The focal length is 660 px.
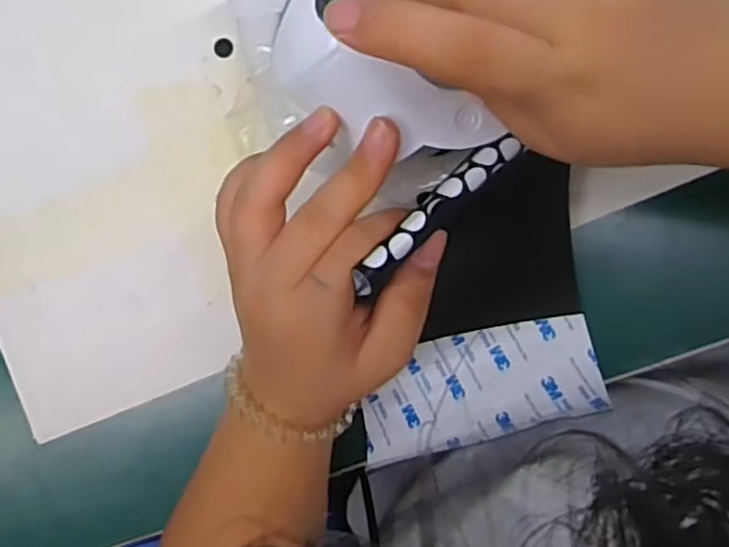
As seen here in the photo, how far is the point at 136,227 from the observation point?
378 mm

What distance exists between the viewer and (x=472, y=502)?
32.8 cm

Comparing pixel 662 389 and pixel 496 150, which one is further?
pixel 662 389

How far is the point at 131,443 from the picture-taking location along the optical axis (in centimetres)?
38.0

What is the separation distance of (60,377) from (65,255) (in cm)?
7.0

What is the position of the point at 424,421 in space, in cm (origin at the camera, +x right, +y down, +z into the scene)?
(3.1, 7.6, 33.9)

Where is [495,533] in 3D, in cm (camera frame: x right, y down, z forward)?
(6.1, 12.0, 30.1)

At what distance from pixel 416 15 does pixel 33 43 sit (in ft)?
1.013

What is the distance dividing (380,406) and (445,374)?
0.128ft

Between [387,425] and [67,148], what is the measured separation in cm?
23.8

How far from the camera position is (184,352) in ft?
1.219

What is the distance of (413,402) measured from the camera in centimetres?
34.5

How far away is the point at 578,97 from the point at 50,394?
1.107 feet

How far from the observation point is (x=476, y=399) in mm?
335

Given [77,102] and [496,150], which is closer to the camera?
[496,150]

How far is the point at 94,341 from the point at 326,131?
0.222 m

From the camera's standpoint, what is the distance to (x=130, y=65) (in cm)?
37.8

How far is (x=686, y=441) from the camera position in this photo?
0.935 ft

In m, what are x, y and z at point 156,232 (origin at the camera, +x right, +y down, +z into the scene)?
(-0.115, -0.023, 0.375)

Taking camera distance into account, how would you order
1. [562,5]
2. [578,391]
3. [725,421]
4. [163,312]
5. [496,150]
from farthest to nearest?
[163,312], [578,391], [725,421], [496,150], [562,5]

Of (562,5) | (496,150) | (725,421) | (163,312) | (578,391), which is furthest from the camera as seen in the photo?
(163,312)

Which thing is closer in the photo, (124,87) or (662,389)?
(662,389)

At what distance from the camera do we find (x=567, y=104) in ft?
0.605
